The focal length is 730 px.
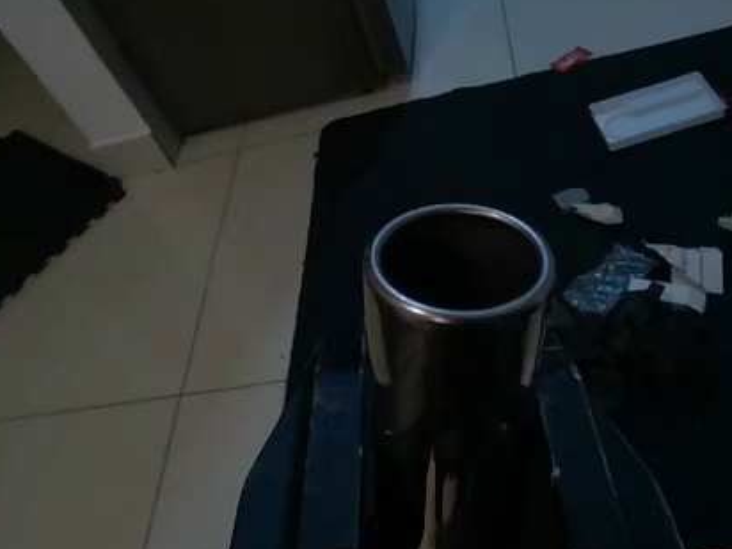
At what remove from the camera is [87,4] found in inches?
41.19

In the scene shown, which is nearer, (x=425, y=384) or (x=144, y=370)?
(x=425, y=384)

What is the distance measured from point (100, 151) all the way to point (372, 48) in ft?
1.616

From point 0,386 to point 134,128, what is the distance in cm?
44.1

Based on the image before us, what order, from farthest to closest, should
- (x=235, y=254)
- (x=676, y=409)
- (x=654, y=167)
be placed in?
1. (x=235, y=254)
2. (x=654, y=167)
3. (x=676, y=409)

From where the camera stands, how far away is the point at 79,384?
95.1 cm

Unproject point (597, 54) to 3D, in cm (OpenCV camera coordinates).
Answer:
(33.7, -32.1, 102.3)

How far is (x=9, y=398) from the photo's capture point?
974 mm

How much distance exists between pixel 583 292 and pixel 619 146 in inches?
9.11

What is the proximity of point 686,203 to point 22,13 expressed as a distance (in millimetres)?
927

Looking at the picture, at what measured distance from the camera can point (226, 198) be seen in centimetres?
110.2

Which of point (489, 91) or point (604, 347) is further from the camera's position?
point (489, 91)

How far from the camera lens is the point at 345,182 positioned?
1.024m

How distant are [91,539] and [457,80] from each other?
79.0 cm

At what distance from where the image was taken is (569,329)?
0.713m

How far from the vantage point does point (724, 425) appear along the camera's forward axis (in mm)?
639

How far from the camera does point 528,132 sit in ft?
3.160

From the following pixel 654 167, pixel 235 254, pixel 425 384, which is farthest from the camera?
pixel 235 254

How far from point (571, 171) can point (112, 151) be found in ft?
2.470

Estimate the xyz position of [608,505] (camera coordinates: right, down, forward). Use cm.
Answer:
(2.3, 2.2, 6.8)

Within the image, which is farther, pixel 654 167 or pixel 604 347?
pixel 654 167

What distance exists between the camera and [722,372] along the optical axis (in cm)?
66.8

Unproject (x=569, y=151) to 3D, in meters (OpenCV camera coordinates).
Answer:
(0.262, -0.158, 0.913)
